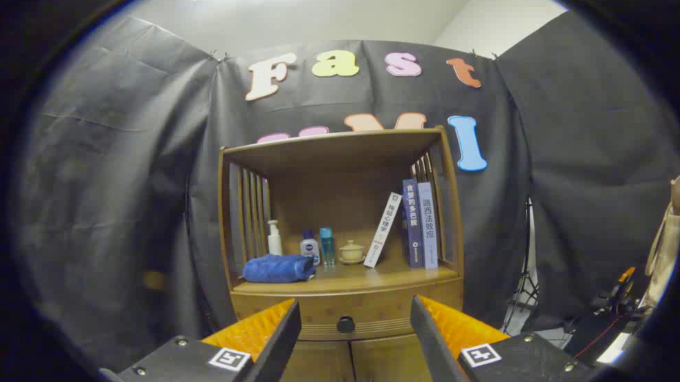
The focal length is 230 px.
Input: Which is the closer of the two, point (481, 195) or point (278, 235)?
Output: Point (278, 235).
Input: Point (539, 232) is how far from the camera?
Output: 81.8 cm.
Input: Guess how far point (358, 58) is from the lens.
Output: 103.7 cm.
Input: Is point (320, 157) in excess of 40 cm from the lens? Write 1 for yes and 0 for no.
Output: 1
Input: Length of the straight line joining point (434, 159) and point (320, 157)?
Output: 32.7 cm.
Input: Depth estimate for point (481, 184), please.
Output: 86.7 cm.
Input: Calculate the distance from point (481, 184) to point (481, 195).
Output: 6.2 cm.
